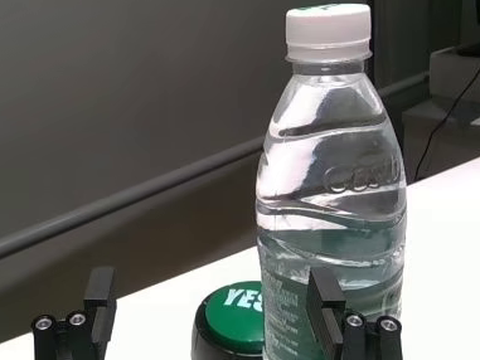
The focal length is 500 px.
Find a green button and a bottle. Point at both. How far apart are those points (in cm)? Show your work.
Green button: pixel (233, 312), depth ≈ 30.9 cm
Bottle: pixel (331, 179), depth ≈ 17.7 cm
Gap across the image ≈ 9.5 cm
Depth gap = 30.9 - 17.7 = 13.2 cm
Straight-line distance = sqrt(gap across the image^2 + depth gap^2) = sqrt(9.5^2 + 13.2^2) = 16.3 cm
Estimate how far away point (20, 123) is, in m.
0.765
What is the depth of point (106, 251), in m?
0.923
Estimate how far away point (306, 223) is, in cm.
18.3
